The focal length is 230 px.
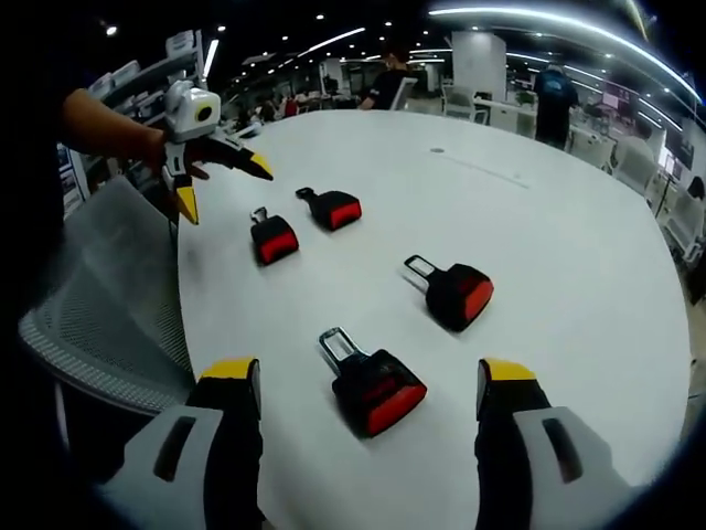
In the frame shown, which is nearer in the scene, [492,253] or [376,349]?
[376,349]

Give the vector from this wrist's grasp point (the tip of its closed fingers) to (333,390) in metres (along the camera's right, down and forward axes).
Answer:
(-0.021, 0.022, 0.011)

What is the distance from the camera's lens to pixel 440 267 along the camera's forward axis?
23.1cm

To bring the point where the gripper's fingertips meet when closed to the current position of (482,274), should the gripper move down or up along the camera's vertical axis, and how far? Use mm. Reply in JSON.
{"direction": "up", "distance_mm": 52}

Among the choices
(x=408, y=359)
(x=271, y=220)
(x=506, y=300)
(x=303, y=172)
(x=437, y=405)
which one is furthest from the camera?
(x=303, y=172)

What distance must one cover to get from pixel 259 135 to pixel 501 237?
57.69 inches

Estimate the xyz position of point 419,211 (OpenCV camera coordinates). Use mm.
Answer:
(85, -72, 315)

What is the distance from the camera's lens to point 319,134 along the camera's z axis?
0.838 m

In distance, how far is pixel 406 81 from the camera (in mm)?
1282

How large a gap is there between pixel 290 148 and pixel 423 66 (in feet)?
18.113

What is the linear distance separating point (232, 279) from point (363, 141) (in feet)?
1.921

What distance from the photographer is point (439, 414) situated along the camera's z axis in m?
0.128

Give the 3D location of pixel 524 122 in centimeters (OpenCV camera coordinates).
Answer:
(201.9, -172.0, 191.4)

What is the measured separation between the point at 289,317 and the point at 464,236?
0.219m

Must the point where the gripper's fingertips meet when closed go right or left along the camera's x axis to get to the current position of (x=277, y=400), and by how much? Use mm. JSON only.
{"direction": "left", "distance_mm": 66}

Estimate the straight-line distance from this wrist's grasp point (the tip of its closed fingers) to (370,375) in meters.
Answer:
0.010

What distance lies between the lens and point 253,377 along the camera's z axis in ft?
0.248

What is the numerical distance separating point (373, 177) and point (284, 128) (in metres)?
1.141

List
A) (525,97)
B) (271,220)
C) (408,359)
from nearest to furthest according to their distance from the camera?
1. (408,359)
2. (271,220)
3. (525,97)

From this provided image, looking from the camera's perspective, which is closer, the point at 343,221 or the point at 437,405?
the point at 437,405

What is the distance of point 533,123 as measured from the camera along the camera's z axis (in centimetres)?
182.8

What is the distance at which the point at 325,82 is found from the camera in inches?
180.01

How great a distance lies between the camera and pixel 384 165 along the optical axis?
1.558ft

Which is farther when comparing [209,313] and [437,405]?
[209,313]

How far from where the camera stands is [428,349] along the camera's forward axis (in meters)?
0.167

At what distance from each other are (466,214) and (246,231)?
0.330m

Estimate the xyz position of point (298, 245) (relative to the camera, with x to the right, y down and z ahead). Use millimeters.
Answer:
(-73, -21, 273)
